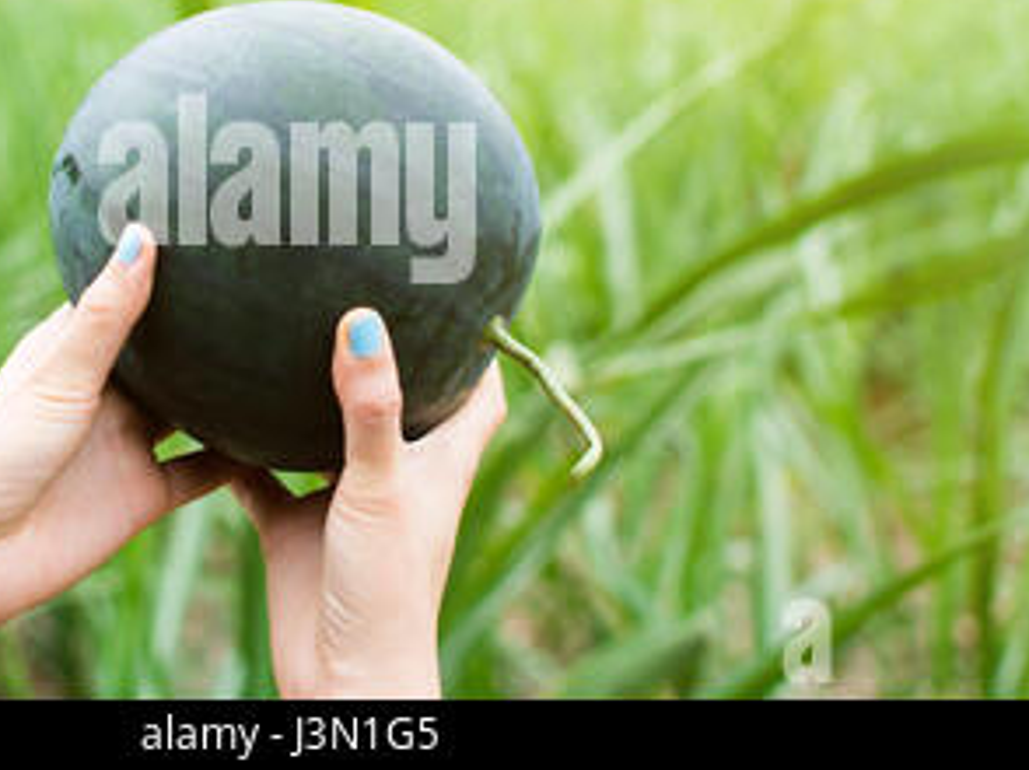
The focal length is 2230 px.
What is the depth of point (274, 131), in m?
0.69
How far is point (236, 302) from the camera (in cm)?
71.0
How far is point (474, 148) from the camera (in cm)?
71.6
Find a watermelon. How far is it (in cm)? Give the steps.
Pixel: (299, 218)
Endpoints: (54, 166), (530, 271)
Size in pixels = sqrt((530 - 54)^2 + (271 - 166)^2) = 487 px
Physical size: about 15.5 cm
Depth = focal length * physical size / size in pixels = 2230 * 15.5 / 487 = 71.0 cm
